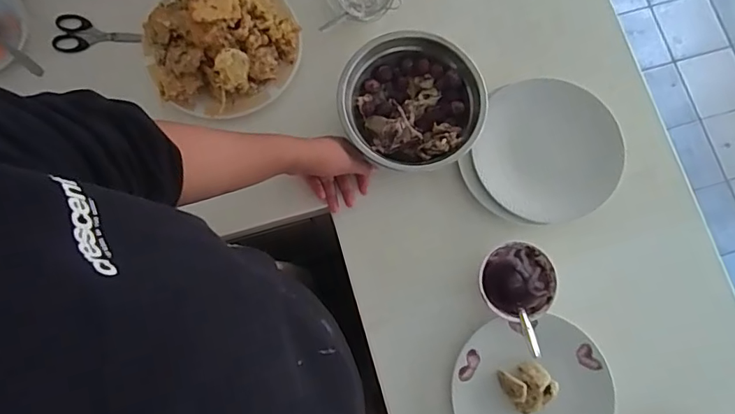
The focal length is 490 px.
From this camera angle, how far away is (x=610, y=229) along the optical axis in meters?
0.68

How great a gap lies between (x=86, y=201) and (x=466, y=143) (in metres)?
0.49

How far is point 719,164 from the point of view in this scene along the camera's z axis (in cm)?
161.4

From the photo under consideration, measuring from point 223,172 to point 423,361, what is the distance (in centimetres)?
35.9

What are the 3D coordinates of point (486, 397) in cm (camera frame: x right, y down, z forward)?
(15.4, 24.7, 63.7)

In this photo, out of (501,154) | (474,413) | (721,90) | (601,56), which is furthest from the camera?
(721,90)

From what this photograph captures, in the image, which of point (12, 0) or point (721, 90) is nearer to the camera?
point (12, 0)

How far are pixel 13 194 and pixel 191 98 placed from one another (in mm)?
483

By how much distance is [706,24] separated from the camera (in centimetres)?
174.5

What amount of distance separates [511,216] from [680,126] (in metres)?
1.29

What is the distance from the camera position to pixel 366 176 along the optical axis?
67.2 cm

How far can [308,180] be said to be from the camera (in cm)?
67.2

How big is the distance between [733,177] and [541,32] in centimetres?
123.8

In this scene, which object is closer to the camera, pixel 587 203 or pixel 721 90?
pixel 587 203

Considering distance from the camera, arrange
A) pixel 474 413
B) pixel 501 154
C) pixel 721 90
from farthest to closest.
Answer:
pixel 721 90 > pixel 501 154 > pixel 474 413

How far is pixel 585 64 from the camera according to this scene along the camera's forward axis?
78.5 centimetres

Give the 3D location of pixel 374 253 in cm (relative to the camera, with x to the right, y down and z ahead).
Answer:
(0.9, 6.6, 69.8)

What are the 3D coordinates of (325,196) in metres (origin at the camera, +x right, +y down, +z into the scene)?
(-0.057, -0.014, 0.671)

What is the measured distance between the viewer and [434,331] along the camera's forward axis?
0.66 m

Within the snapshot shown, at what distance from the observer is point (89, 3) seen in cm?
78.6

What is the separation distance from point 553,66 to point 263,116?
1.542 feet

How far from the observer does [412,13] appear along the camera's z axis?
807mm

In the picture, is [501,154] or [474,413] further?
[501,154]
